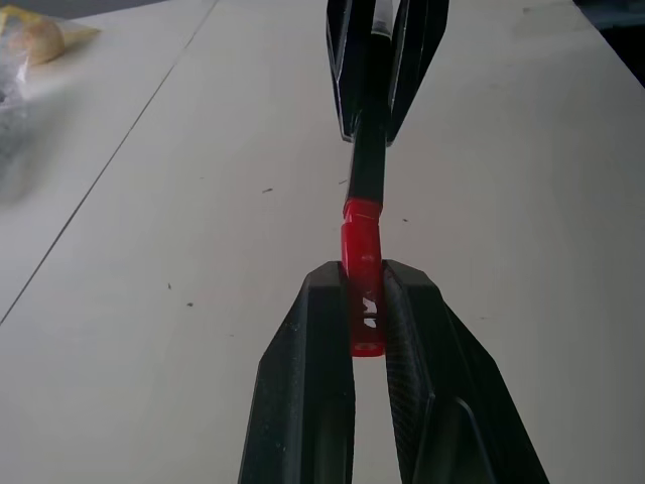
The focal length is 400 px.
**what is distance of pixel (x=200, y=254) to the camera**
8.9 inches

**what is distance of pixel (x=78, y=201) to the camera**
11.3 inches

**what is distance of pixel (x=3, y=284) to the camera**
9.7 inches

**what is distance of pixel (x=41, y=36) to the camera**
17.8 inches

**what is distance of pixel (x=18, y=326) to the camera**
8.7 inches

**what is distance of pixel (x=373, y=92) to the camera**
4.7 inches

